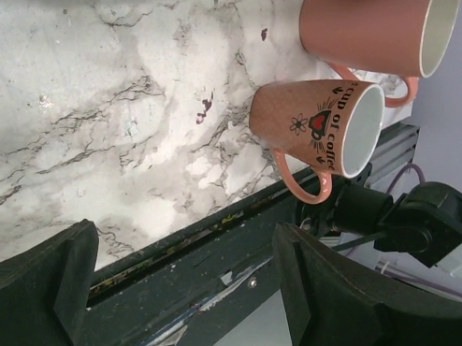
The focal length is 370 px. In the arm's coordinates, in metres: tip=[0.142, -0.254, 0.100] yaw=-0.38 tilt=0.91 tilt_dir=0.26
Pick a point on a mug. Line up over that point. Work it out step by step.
Mug: at (383, 21)
Where the gripper would land: (74, 177)
Gap right in the picture: about 0.210 m
Gap up in the picture: about 0.085 m
Picture right, in the arm's axes = (cos(yaw), sin(yaw)) = (cos(-0.38), sin(-0.38)) = (0.929, -0.371)
Picture up, in the arm's axes = (-sin(yaw), cos(yaw)) = (0.371, 0.929)
Move = gap right * picture right + gap up * picture up = 0.210 * (0.929, -0.371) + 0.085 * (0.371, 0.929) = (0.227, 0.001) m
New position = tip + move = (0.142, -0.254) + (0.227, 0.001) = (0.369, -0.253) m
Length of the move = sqrt(0.227^2 + 0.001^2) = 0.227 m
Lined up before the move (within 0.02 m)? 0.227 >= 0.02, so no
